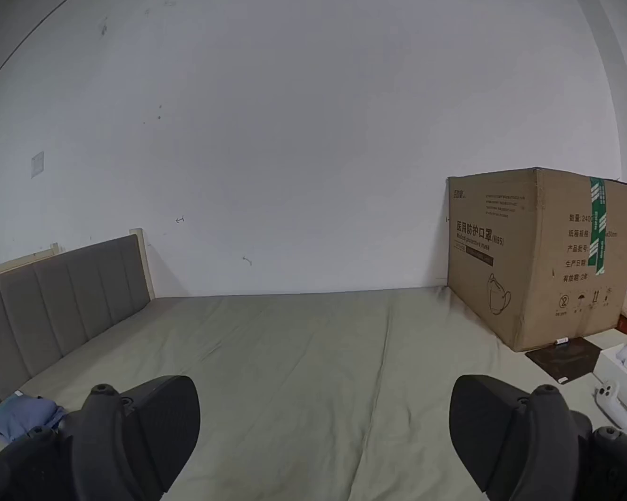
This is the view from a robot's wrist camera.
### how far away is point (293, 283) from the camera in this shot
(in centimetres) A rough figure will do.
121

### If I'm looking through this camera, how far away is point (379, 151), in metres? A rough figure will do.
1.06

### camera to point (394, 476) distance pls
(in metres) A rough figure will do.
0.30

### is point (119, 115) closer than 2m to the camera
Yes.

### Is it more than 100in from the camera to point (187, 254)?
No.

